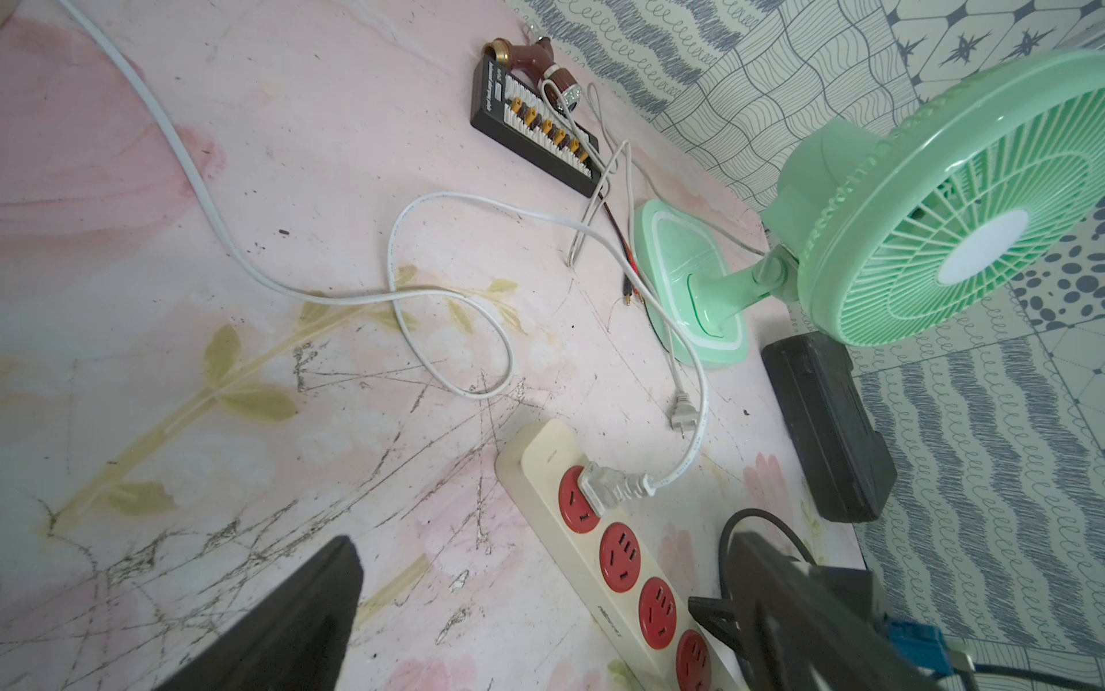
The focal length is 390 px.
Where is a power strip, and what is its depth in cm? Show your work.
Pixel: (619, 581)
Endpoints: (579, 595), (647, 549)
Size in pixels = √((647 - 579)² + (595 - 549)²) = 82 px
Actual size ≈ 5.3 cm
Distance = focal length · actual size / size in pixels = 390 · 5.3 / 82 = 25.2 cm
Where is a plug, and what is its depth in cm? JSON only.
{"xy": [685, 413], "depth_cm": 38.3}
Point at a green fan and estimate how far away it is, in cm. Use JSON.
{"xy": [911, 219], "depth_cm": 25.4}
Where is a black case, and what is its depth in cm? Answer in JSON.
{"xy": [842, 450], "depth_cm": 50.0}
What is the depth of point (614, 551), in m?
0.243
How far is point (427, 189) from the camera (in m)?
0.281
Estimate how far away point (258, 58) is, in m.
0.232
